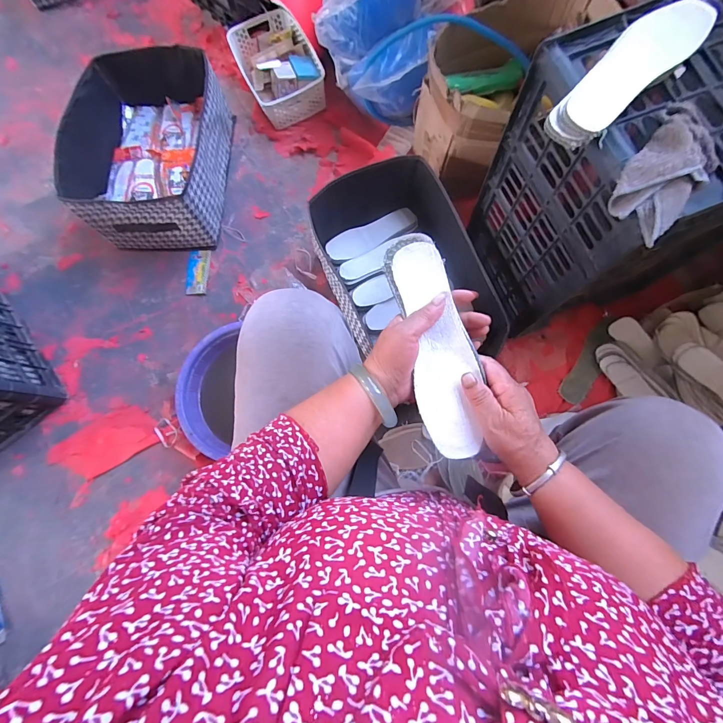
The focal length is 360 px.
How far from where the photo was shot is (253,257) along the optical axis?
0.923 meters

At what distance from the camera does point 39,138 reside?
3.364ft

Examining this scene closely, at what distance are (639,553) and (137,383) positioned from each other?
38.10 inches

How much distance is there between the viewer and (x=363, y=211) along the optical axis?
0.835 meters

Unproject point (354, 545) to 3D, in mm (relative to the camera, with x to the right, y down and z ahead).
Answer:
(-4, 117, 226)

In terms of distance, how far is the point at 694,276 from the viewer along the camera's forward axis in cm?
80.7

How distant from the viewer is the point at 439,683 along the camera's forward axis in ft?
0.513

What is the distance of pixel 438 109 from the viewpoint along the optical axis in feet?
2.459

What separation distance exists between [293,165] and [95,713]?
42.97 inches

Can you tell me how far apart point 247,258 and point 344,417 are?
71.9 centimetres

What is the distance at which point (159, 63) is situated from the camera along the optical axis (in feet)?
2.908

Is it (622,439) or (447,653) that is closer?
(447,653)

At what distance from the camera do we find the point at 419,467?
77.9 centimetres

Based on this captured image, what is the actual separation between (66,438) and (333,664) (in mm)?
988

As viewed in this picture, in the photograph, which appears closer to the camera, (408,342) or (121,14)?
(408,342)

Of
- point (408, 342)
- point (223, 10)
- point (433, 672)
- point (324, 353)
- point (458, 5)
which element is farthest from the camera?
point (223, 10)

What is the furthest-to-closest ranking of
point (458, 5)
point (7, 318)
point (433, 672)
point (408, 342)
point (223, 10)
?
point (223, 10) > point (7, 318) > point (458, 5) > point (408, 342) > point (433, 672)

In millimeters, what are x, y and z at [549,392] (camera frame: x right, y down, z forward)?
(427, 71, 810)

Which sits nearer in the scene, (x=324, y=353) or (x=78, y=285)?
(x=324, y=353)

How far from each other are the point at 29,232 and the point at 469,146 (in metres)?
1.189

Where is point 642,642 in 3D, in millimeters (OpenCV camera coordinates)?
(158, 158, 200)

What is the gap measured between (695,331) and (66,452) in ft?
4.655

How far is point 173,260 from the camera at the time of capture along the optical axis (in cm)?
92.6
